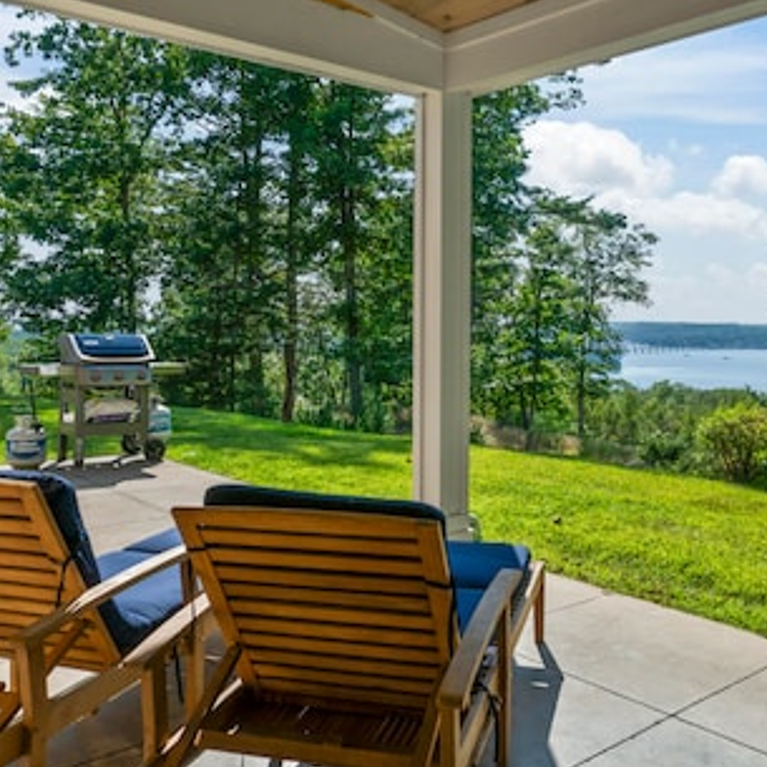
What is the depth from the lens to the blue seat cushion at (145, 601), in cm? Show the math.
Opposite edges: (124, 551), (124, 653)
True size parallel to the image plane ~ 32.6 cm
Apparent size = 653 - 551 = 102 px
Focal length ~ 820 px
Depth = focal length * true size / apparent size = 820 * 32.6 / 102 = 262.1 cm
